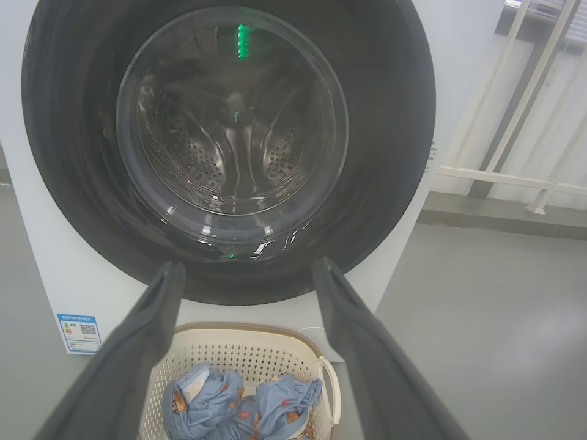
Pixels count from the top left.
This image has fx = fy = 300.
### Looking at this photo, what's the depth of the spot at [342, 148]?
41.0 centimeters

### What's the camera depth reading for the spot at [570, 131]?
149.3 centimeters

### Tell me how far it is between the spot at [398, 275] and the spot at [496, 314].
29.7 centimeters

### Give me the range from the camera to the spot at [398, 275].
103.6 centimeters

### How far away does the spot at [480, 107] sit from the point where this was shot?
140.4 centimeters

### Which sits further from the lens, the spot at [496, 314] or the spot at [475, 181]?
the spot at [475, 181]

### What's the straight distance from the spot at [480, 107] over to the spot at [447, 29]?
123.8 centimeters

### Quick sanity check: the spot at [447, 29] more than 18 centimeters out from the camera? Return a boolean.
true

